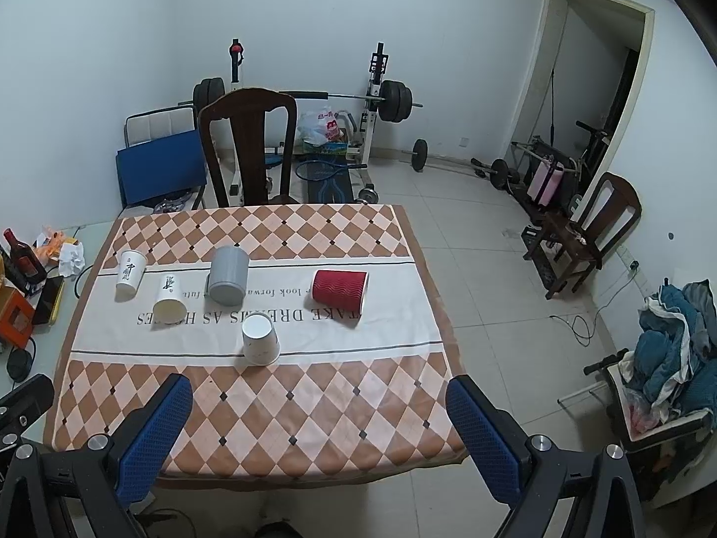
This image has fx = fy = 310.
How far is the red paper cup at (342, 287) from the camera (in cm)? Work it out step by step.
Physical span ≈ 11.0 cm
Opposite edges: (313, 281), (365, 293)
Span in the image = sqrt((365 - 313)^2 + (293 - 281)^2) = 53 px
Depth = focal length * physical span / span in the image = 310 * 11.0 / 53 = 64.3 cm
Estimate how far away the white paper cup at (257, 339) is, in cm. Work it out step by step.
Physical span ≈ 6.1 cm
Opposite edges: (243, 340), (277, 338)
Span in the image = sqrt((277 - 243)^2 + (340 - 338)^2) = 34 px
Depth = focal length * physical span / span in the image = 310 * 6.1 / 34 = 55.6 cm
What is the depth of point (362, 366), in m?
0.580
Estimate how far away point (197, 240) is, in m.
0.770
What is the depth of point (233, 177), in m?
2.355
